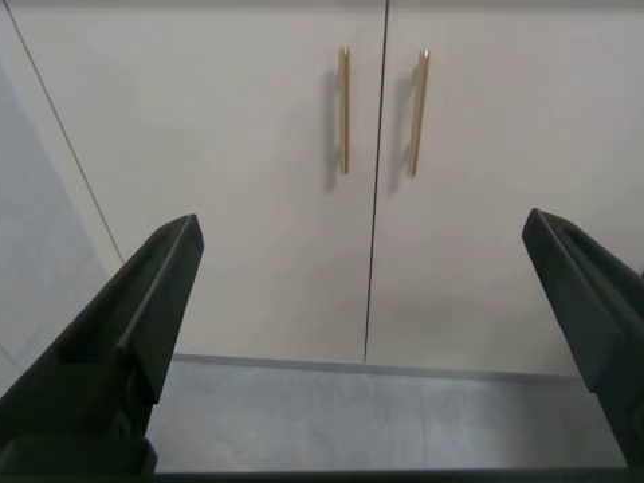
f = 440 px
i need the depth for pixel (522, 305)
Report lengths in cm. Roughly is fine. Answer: 66 cm or so.
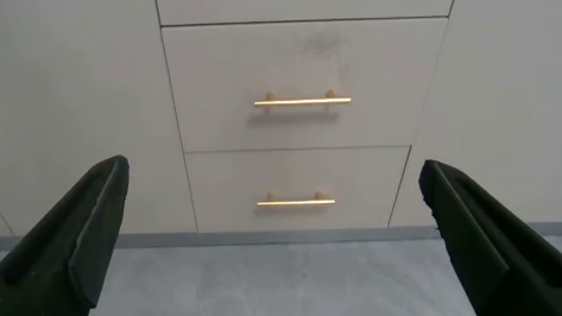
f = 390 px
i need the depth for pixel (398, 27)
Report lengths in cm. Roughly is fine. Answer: 56 cm or so.
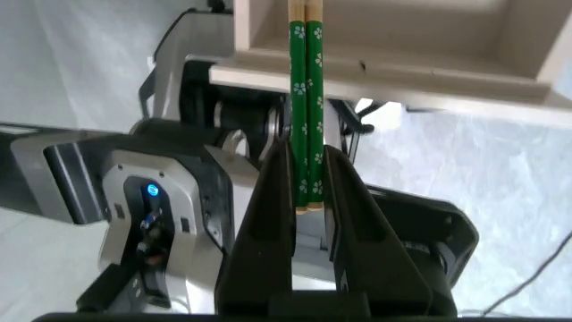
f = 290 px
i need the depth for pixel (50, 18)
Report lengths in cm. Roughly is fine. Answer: 92 cm or so.
